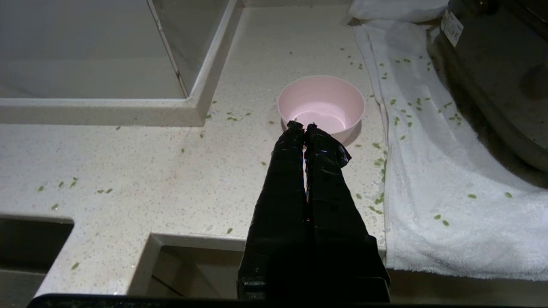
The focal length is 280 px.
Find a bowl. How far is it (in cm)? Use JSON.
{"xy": [321, 100], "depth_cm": 39.1}
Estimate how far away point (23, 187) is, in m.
0.353
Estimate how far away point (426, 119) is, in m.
0.377
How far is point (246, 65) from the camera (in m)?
0.464
